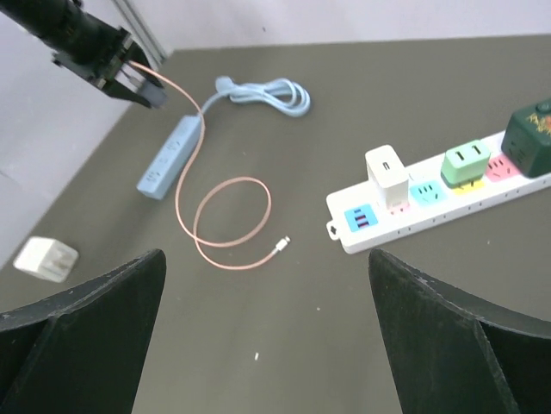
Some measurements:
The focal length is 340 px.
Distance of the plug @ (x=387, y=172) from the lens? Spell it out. Thirty-seven centimetres.
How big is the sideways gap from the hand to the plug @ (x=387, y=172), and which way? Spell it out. Thirteen centimetres right.
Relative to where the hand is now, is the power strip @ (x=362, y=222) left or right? Right.
